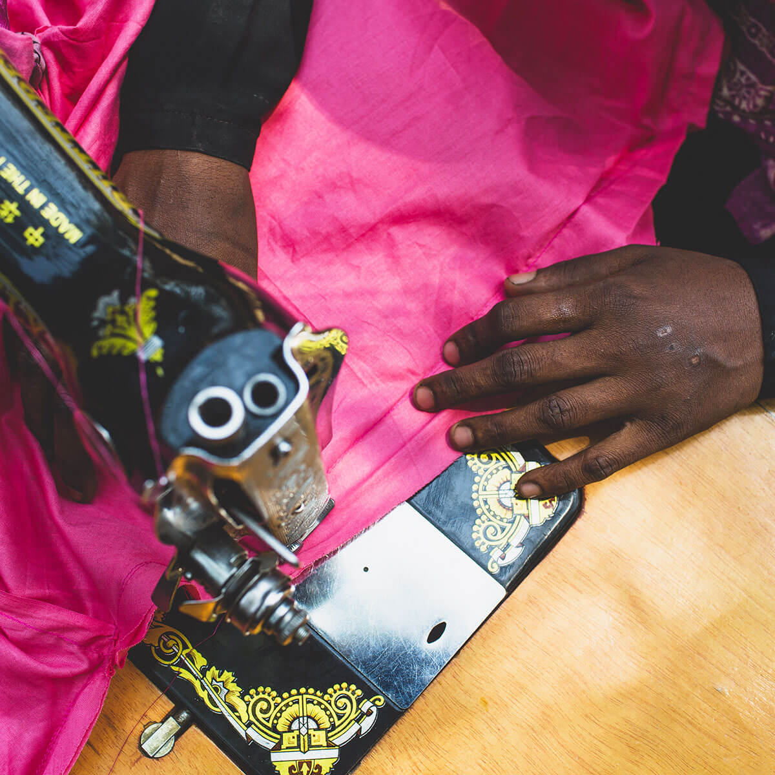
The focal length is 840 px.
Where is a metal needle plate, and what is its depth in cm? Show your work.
Pixel: (398, 602)
Edges: (313, 627), (489, 576)
Apparent size = √((489 − 313)² + (627 − 576)²) = 183 px
Actual size ≈ 9.0 cm
Distance from the camera = focal length × actual size / apparent size = 840 × 9.0 / 183 = 41.3 cm
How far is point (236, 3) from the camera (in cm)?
41.7
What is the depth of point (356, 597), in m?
0.409
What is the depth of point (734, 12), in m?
0.467
